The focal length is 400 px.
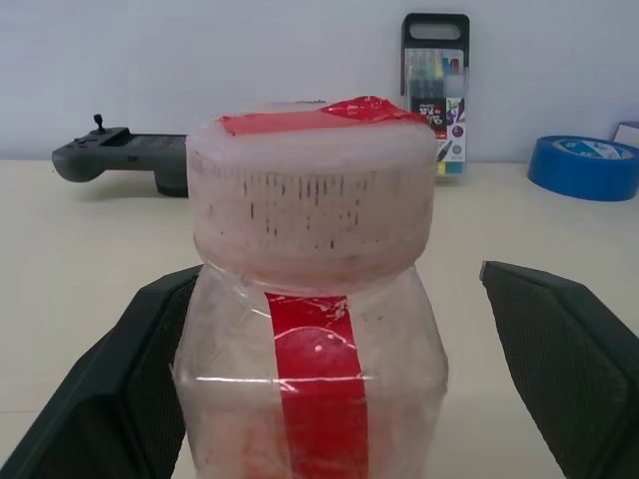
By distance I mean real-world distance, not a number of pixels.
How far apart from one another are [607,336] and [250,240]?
0.059m

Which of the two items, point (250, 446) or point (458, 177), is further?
point (458, 177)

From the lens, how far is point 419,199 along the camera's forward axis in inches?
2.52

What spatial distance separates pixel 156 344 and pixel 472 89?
22.01 inches

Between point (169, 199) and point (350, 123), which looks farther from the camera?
point (169, 199)

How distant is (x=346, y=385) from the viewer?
0.213 feet

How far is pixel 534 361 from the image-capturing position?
7.7cm

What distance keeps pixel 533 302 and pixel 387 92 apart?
0.496 meters

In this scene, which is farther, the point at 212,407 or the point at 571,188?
the point at 571,188

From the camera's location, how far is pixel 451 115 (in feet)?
1.552

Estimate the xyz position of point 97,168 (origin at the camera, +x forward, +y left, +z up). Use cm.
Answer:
(40.7, 23.1, 7.6)

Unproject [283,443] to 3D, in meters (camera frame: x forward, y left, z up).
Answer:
(0.068, 0.006, -0.035)

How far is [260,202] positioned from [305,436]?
1.62 inches

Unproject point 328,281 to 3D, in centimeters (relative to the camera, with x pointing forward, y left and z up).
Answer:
(6.6, -0.2, -0.7)

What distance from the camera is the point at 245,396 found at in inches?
2.52

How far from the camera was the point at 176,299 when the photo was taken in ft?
0.244

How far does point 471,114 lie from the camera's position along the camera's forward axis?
53.9 cm

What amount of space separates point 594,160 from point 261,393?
0.514 meters

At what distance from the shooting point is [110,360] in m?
0.061

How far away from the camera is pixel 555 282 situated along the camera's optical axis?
0.252 ft

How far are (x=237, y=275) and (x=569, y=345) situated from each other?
2.30 inches
